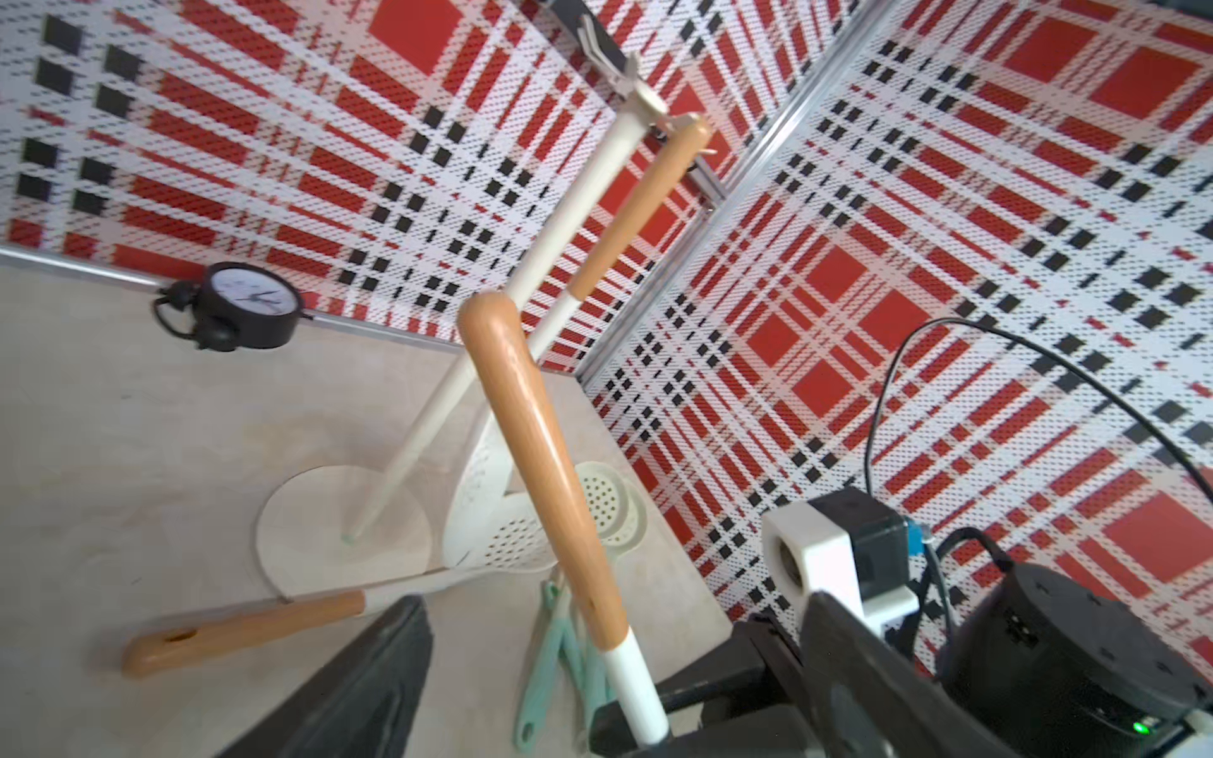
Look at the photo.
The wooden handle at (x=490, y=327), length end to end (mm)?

Approximately 122 millimeters.

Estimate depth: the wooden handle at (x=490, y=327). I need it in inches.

The camera is 5.1 inches from the wooden handle at (x=490, y=327).

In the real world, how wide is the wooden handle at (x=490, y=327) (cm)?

Around 1.6 centimeters, I'd say.

